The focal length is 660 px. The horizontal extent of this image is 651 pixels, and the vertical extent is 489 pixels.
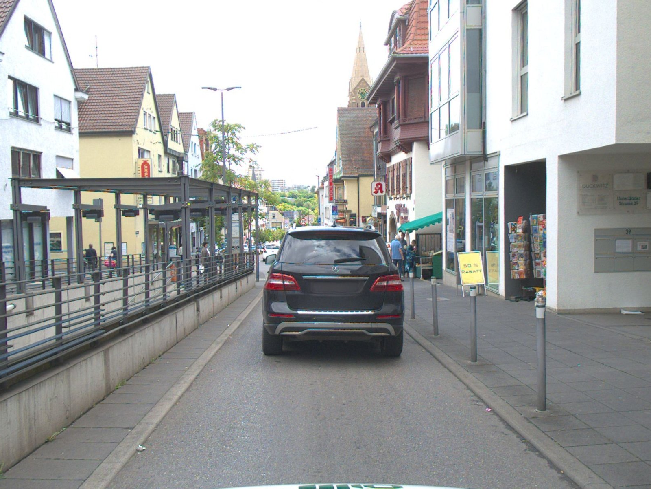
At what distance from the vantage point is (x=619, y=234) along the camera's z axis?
1271cm

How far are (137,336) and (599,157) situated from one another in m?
9.41

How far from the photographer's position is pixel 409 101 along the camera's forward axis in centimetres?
2870

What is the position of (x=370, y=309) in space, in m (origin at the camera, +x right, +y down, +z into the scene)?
(0.56, 0.76, 8.13)

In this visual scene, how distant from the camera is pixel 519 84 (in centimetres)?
1517

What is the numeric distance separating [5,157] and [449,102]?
17.2 m

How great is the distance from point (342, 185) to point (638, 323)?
187 ft

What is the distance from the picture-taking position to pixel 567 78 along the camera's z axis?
12.2m

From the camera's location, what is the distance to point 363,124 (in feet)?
221

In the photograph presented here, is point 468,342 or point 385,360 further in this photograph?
point 468,342

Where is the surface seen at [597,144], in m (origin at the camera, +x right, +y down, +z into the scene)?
(4.56, -1.60, 11.07)

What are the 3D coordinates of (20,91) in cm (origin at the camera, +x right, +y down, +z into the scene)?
(-1285, -616, 2748)

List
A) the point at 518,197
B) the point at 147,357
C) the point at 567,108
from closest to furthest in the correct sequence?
the point at 147,357
the point at 567,108
the point at 518,197

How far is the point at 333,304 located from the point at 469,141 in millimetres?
10488

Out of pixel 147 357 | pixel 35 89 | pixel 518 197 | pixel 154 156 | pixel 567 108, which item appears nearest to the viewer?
pixel 147 357

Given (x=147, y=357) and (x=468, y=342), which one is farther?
(x=468, y=342)

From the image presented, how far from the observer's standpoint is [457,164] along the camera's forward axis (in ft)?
67.9

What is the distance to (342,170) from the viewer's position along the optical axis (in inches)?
2542

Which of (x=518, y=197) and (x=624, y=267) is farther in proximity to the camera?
(x=518, y=197)

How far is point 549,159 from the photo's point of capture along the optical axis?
43.4ft

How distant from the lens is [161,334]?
8677 mm

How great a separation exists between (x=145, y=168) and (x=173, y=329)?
124 feet

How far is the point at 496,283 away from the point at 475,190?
116 inches
